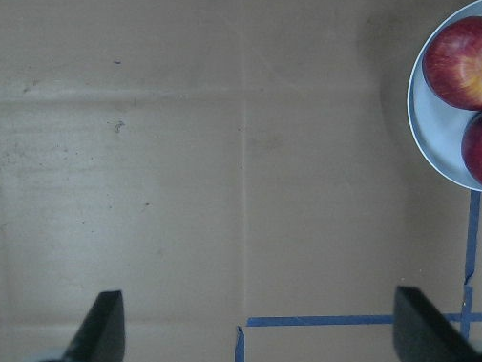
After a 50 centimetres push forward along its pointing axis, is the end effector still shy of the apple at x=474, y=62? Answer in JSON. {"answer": false}
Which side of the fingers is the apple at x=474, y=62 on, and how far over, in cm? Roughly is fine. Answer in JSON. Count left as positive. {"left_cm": -19}
